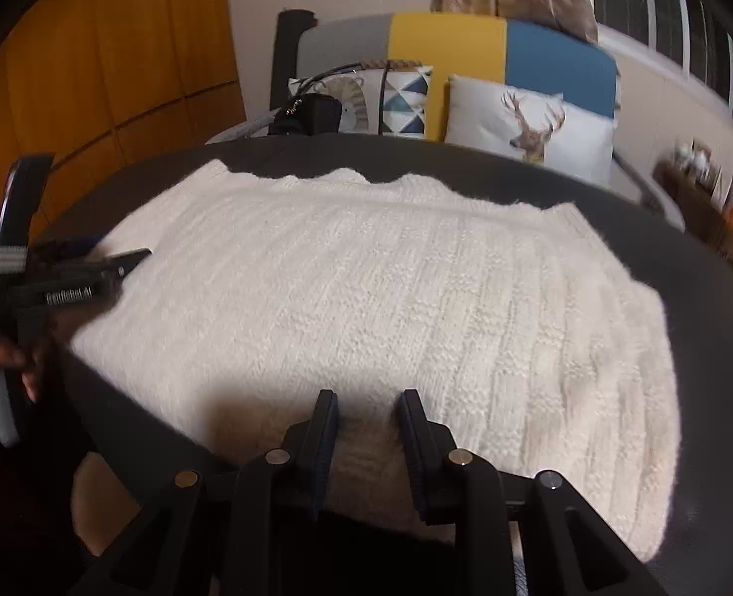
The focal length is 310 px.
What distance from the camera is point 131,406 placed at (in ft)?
0.416

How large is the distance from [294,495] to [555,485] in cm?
6.5

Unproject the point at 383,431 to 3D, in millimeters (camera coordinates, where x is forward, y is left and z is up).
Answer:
(101, -6, -47)

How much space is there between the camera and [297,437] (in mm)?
82

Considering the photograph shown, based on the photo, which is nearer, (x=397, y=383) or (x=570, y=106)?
(x=397, y=383)

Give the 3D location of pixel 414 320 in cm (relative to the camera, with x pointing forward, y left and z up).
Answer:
(13.1, -2.1, -1.0)

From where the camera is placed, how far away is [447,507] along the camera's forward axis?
0.190 ft

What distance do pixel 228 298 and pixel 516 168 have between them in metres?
0.410

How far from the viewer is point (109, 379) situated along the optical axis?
0.135 metres

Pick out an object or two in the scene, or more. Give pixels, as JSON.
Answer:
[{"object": "white chunky-knit sweater", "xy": [374, 294]}, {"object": "round dark table", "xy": [731, 329]}]

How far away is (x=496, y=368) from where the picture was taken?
11.1 cm

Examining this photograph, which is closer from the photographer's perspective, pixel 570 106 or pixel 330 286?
pixel 330 286

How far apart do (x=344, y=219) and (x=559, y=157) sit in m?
0.768

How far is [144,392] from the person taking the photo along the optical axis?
12.5 cm

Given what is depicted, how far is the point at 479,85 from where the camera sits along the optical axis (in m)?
0.672

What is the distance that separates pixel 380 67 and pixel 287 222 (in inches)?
34.49

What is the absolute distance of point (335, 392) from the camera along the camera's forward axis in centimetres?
11.2

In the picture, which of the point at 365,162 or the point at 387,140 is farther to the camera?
the point at 387,140
